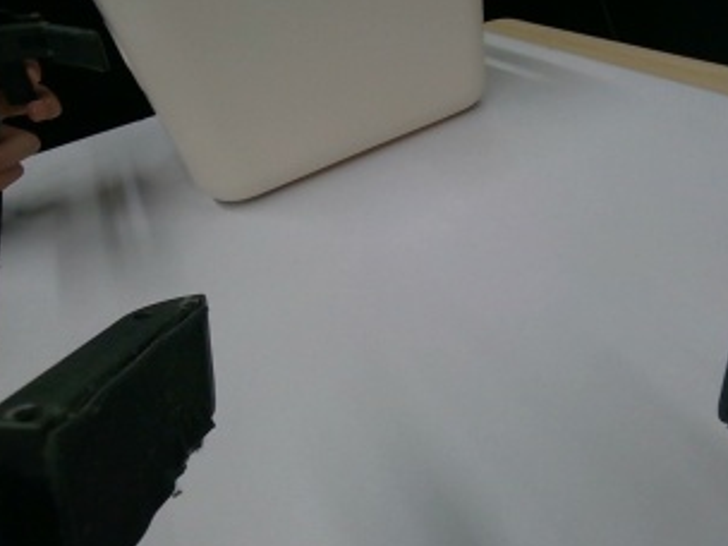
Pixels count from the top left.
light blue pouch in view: 0
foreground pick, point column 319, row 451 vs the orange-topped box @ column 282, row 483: Not visible
estimated depth of point column 96, row 283: 13.7 in
point column 149, row 298 depth value: 12.7 in
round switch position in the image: Not found
